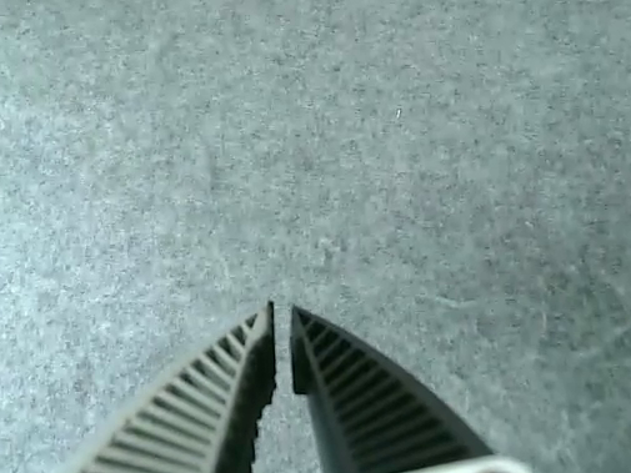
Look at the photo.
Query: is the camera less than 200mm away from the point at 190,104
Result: no
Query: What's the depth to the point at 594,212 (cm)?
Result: 25.6cm
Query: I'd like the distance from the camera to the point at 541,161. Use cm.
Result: 26.6cm
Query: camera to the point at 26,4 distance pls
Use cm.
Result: 36.9cm
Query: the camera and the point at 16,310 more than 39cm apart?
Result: no
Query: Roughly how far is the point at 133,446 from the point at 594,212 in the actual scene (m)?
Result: 0.234m
